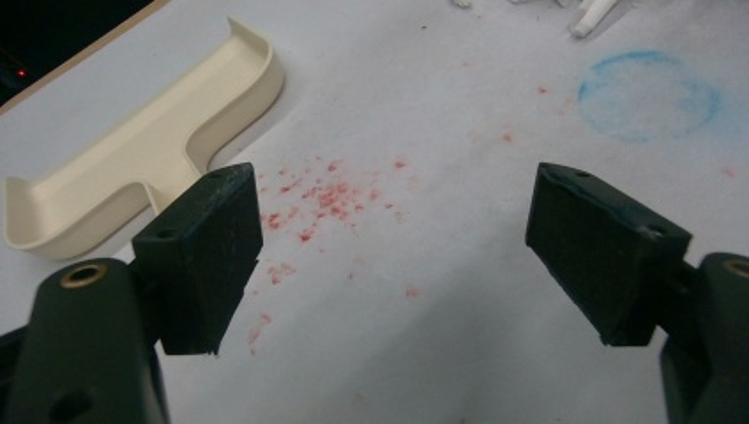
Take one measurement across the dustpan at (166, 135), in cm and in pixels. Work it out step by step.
Actual size ≈ 16.4 cm
Endpoints: (12, 246), (275, 58)
Size in pixels = √((275 − 12)² + (246 − 58)²) = 323 px
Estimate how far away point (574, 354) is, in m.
0.109
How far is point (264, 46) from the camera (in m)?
0.226
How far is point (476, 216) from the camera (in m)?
0.142
